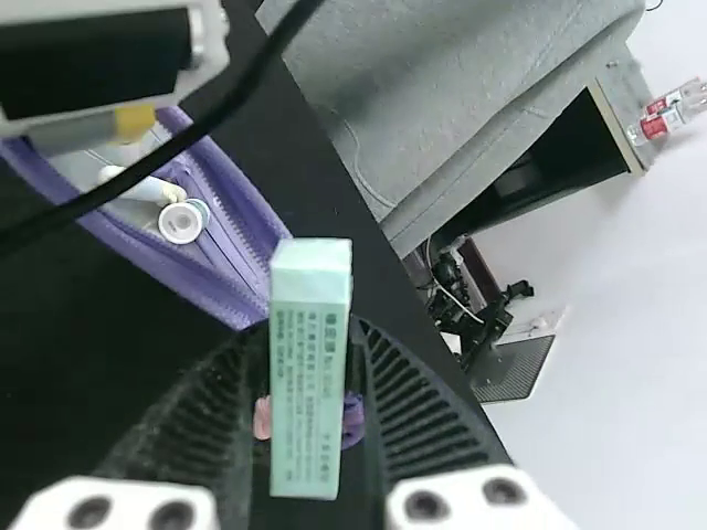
**Question:** please estimate depth for the pale green eraser at x=310, y=364
1: 71 millimeters 2: 122 millimeters
**Answer:** 2: 122 millimeters

**Question:** please estimate depth for pixel x=589, y=20
1: 1018 millimeters 2: 473 millimeters
**Answer:** 2: 473 millimeters

**Question:** please estimate depth for pixel x=365, y=51
1: 963 millimeters 2: 1755 millimeters 3: 529 millimeters 4: 290 millimeters
**Answer:** 3: 529 millimeters

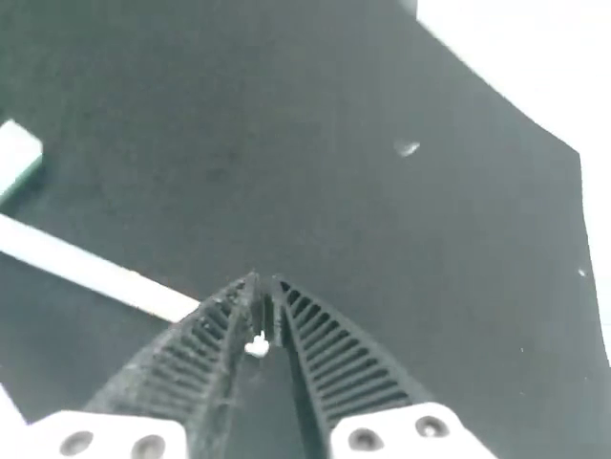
**Question:** please estimate depth for the white stick at x=87, y=269
1: 420 millimeters 2: 98 millimeters 3: 47 millimeters 4: 203 millimeters
**Answer:** 4: 203 millimeters

**Question:** please estimate depth for pixel x=338, y=153
1: 313 millimeters 2: 154 millimeters 3: 108 millimeters 4: 219 millimeters
**Answer:** 1: 313 millimeters

**Question:** please estimate depth for pixel x=329, y=72
1: 75 millimeters 2: 338 millimeters 3: 35 millimeters 4: 159 millimeters
**Answer:** 2: 338 millimeters

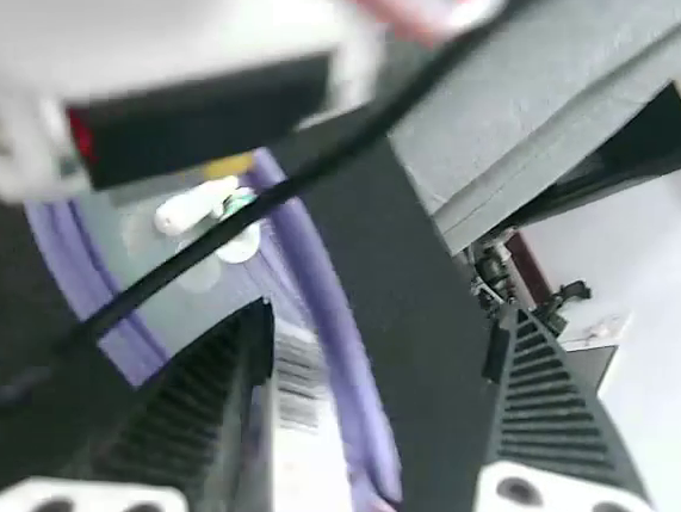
**Question:** please estimate depth for pixel x=418, y=456
1: 346 millimeters 2: 487 millimeters 3: 175 millimeters 4: 246 millimeters
**Answer:** 1: 346 millimeters

**Question:** please estimate depth for pixel x=559, y=291
1: 1787 millimeters 2: 872 millimeters
**Answer:** 1: 1787 millimeters

**Question:** please estimate depth for pixel x=22, y=234
1: 130 millimeters 2: 69 millimeters 3: 247 millimeters
**Answer:** 3: 247 millimeters

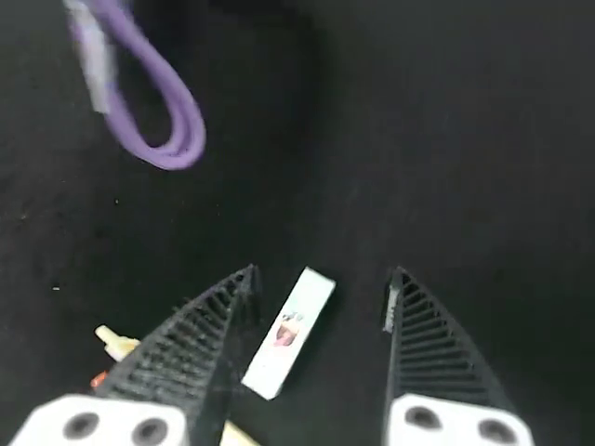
**Question:** please estimate depth for the white eraser at x=286, y=333
1: 194 millimeters 2: 117 millimeters
**Answer:** 1: 194 millimeters

**Question:** please estimate depth for pixel x=35, y=263
1: 501 millimeters 2: 236 millimeters
**Answer:** 2: 236 millimeters

**Question:** please estimate depth for pixel x=82, y=308
1: 382 millimeters 2: 225 millimeters 3: 133 millimeters
**Answer:** 2: 225 millimeters

